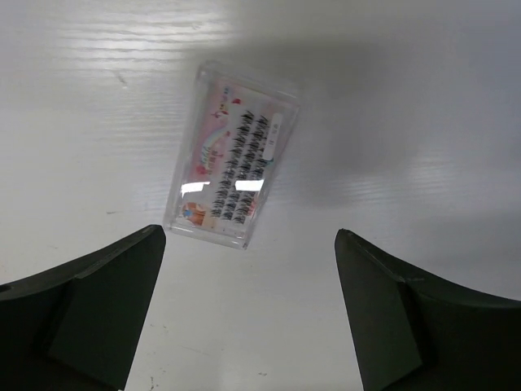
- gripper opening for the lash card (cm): 6.3
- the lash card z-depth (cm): 19.9
